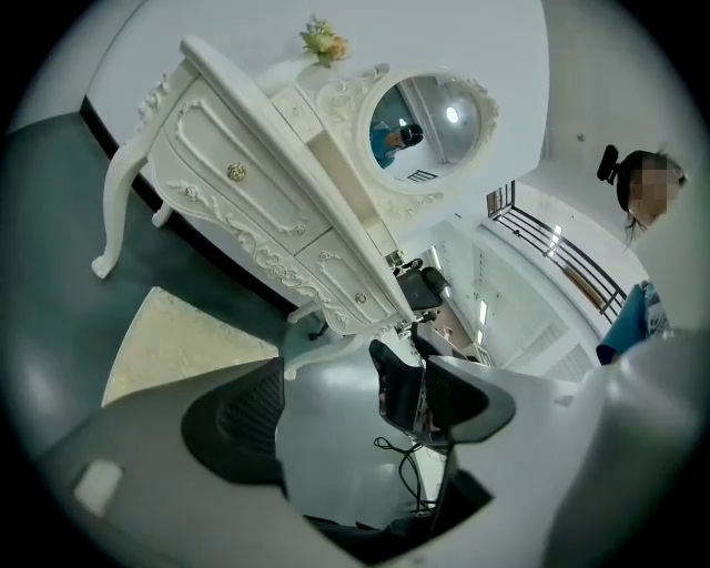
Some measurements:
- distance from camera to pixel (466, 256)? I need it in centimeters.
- Estimated at 348.0 centimeters.
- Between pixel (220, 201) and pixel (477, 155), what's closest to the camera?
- Pixel (220, 201).
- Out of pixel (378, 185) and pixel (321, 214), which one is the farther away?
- Pixel (378, 185) is further away.
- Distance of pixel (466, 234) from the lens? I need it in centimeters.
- The camera is 280.0 centimeters from pixel (466, 234).
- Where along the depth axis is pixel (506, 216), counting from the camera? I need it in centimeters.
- Roughly 256.0 centimeters from the viewpoint.
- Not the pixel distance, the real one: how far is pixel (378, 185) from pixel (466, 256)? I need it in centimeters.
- Straight line: 376.3 centimeters.
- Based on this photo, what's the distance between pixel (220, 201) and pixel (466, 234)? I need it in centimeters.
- About 353.6 centimeters.
